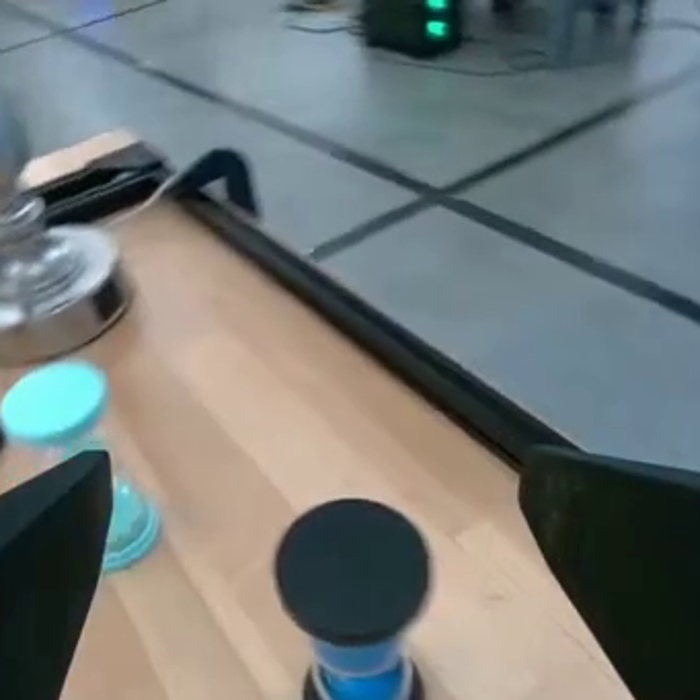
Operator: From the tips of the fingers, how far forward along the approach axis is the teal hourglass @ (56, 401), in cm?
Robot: Approx. 15.6 centimeters
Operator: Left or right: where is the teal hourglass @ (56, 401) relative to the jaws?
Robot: Left
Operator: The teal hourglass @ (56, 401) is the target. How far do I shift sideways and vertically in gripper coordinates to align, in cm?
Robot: Left: 9.6 centimeters; down: 5.4 centimeters
